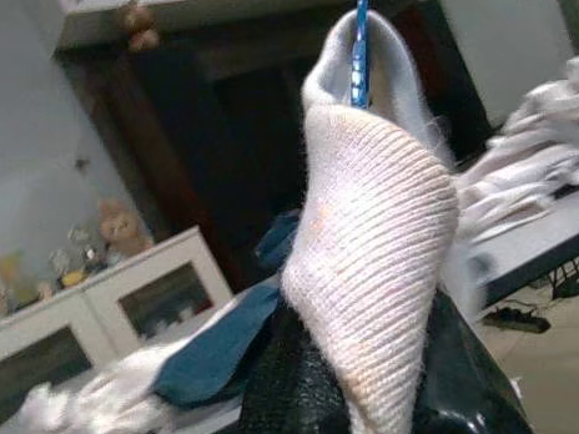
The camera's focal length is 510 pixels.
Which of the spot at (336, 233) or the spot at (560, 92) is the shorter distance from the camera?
the spot at (336, 233)
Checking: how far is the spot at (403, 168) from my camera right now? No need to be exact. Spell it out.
sixty-five millimetres
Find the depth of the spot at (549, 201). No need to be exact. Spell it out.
five hundred ninety-six millimetres
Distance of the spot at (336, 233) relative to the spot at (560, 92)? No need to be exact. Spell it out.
six hundred forty-five millimetres
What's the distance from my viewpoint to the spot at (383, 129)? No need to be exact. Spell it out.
sixty-eight millimetres
